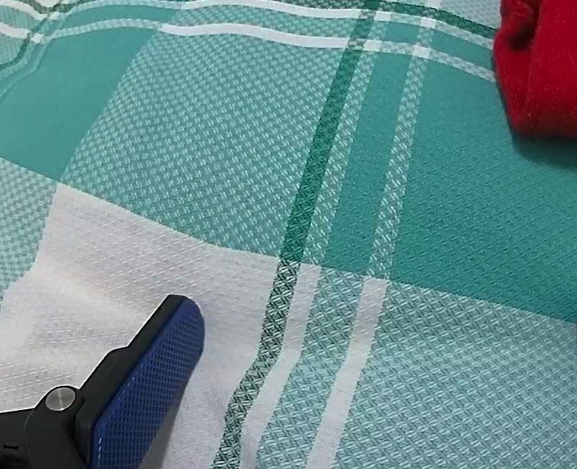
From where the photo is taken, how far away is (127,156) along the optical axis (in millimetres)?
119

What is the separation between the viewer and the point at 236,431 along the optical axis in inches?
3.16

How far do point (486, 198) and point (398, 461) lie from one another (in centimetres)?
6.0

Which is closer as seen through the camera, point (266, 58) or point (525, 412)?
point (525, 412)

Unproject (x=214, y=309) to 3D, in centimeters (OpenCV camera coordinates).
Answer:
(-1.6, 1.5, 9.2)

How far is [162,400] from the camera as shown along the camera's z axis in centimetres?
7.6

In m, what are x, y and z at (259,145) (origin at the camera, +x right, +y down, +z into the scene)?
(-0.008, -0.022, 0.113)

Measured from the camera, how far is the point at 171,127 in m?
0.12

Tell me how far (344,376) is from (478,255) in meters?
0.04

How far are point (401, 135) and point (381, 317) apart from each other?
48 millimetres

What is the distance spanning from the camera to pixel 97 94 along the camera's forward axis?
138 millimetres

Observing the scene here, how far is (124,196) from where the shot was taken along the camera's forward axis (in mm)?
111

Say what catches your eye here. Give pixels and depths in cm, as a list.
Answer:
- green-and-white checked bedspread (323, 146): 10.9 cm

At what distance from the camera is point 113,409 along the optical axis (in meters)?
0.06

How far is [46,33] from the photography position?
0.17m

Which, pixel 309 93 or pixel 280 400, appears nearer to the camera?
pixel 280 400

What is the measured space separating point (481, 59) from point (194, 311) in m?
0.11

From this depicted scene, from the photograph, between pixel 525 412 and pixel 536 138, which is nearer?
pixel 525 412
